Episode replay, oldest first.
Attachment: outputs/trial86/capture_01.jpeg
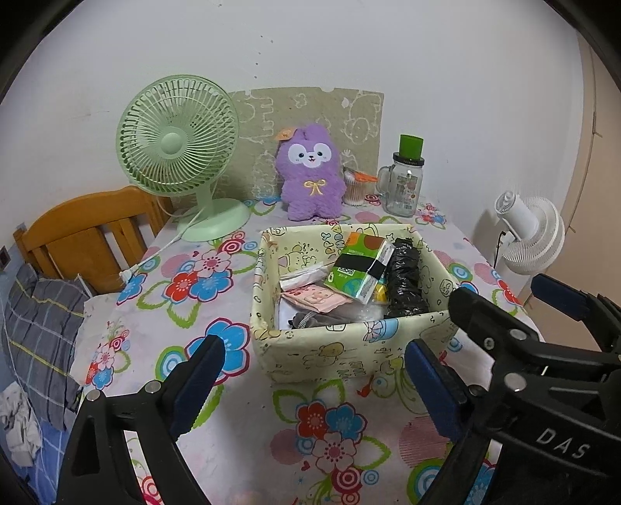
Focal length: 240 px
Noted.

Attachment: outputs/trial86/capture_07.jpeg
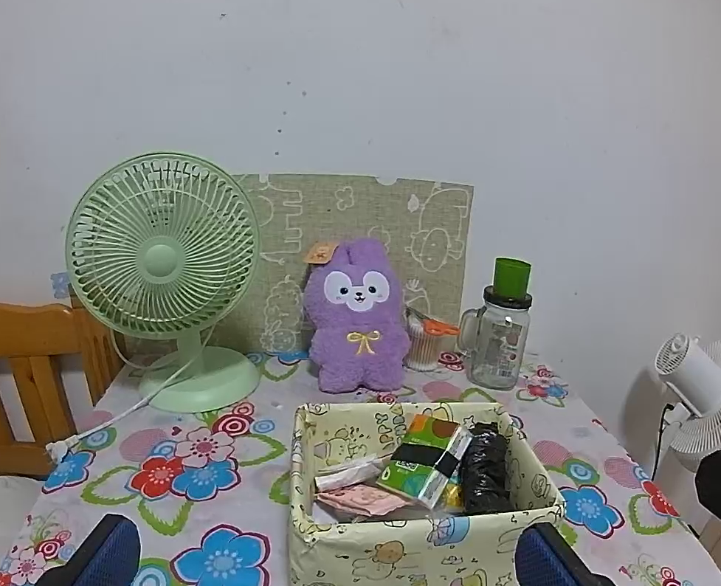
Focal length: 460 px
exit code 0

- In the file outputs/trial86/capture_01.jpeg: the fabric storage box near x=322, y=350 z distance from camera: 0.177 m
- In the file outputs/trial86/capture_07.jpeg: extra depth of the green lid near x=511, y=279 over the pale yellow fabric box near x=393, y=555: 0.358 m
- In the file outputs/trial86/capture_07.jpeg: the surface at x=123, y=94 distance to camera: 0.581 m
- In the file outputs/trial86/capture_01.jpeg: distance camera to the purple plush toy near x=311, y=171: 0.456 m
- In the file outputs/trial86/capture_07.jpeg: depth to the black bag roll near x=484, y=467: 0.344 m
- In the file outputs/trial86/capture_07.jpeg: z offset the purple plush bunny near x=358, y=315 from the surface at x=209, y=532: 0.264 m
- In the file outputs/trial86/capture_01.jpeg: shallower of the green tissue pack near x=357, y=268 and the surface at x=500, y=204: the green tissue pack near x=357, y=268
